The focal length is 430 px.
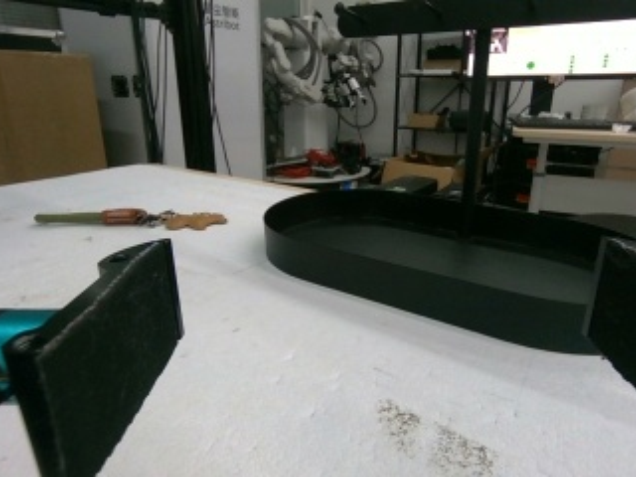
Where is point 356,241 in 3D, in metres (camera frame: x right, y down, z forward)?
(0.035, 0.003, 0.382)

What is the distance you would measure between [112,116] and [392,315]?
2456 millimetres

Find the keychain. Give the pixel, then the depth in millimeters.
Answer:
(128, 217), 427 millimeters

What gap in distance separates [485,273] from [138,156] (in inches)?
90.01

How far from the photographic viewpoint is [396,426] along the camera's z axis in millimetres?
177

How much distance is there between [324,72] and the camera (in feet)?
10.40

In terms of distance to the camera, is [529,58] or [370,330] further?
[529,58]

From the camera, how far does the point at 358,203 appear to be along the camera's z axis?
429 millimetres

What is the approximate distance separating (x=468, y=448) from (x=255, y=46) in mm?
2722

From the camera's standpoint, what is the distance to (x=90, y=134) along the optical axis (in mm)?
1995

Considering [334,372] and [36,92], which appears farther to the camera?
[36,92]

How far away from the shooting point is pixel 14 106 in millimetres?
1758

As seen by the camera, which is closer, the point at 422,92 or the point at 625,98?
the point at 625,98

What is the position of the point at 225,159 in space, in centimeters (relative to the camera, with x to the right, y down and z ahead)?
(-52.6, -45.0, 249.9)

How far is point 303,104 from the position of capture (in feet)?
10.58

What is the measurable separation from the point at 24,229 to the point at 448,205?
0.40m

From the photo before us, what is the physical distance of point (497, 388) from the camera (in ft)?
0.65

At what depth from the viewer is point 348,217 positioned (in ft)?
1.41

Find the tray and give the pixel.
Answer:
(432, 261)
